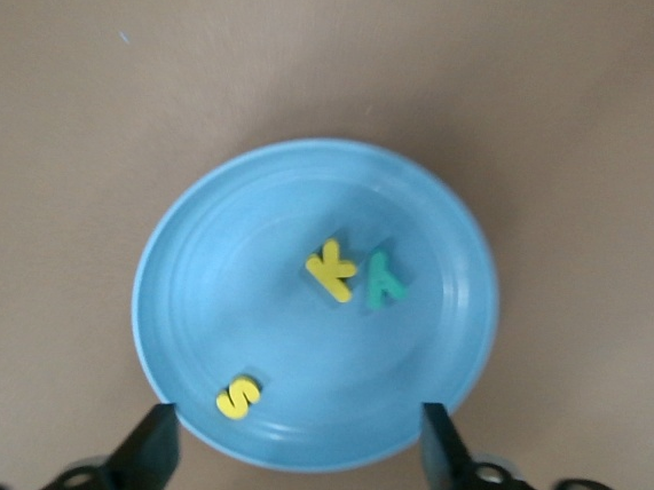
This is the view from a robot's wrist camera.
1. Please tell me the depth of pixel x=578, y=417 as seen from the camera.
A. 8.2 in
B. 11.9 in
B.
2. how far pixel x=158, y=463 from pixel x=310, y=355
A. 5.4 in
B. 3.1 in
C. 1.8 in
A.
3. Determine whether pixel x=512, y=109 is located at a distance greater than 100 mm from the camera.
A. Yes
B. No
A.
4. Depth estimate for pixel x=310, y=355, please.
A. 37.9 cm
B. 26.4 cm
B.
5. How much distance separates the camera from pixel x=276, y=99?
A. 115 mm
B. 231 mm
B.
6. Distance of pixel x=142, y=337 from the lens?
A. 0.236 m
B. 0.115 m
A.
